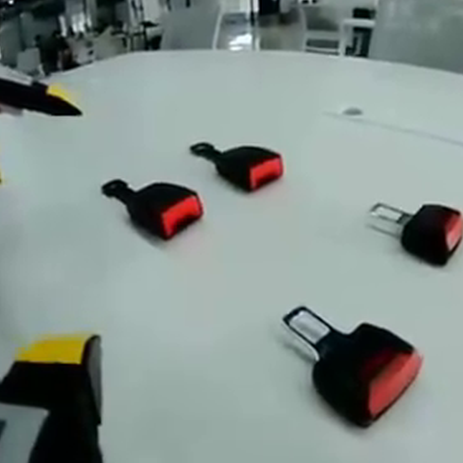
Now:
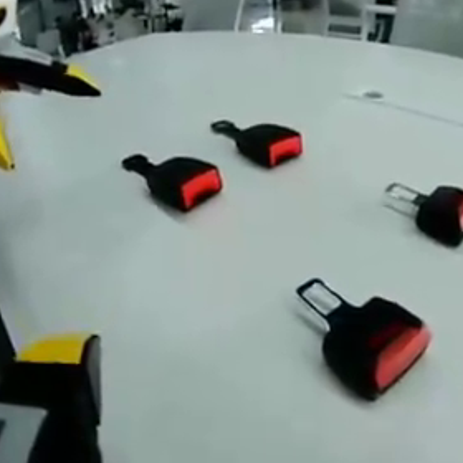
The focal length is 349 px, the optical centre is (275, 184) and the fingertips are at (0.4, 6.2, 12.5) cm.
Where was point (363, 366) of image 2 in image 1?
[354, 394]
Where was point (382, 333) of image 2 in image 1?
[373, 360]
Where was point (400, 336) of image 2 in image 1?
[391, 363]
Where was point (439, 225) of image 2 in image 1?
[425, 245]
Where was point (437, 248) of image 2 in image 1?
[423, 267]
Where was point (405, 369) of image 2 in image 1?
[398, 396]
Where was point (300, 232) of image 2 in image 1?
[283, 257]
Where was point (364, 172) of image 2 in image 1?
[346, 192]
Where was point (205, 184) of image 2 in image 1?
[186, 210]
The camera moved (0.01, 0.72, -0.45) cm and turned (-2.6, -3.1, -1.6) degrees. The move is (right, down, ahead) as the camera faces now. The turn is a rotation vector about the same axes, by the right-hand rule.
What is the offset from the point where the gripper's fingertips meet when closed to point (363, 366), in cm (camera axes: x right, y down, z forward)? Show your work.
Match in image 1: (354, 394)
Lens distortion: too large to triangulate
Depth by eye ≈ 15.6 cm
Right of the camera ≈ 4.4 cm
Down from the camera ≈ 9.3 cm
Offset = (right, down, depth) − fingertips = (4.4, 9.3, 15.6) − (0.4, 6.2, 12.5) = (4.0, 3.1, 3.1) cm
Between the fingers? no
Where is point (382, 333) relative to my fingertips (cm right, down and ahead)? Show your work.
Match in image 1: (373, 360)
Lens distortion: too large to triangulate
Depth by eye ≈ 16.7 cm
Right of the camera ≈ 5.7 cm
Down from the camera ≈ 7.9 cm
Offset = (right, down, depth) − fingertips = (5.7, 7.9, 16.7) − (0.4, 6.2, 12.5) = (5.3, 1.7, 4.2) cm
Between the fingers? no
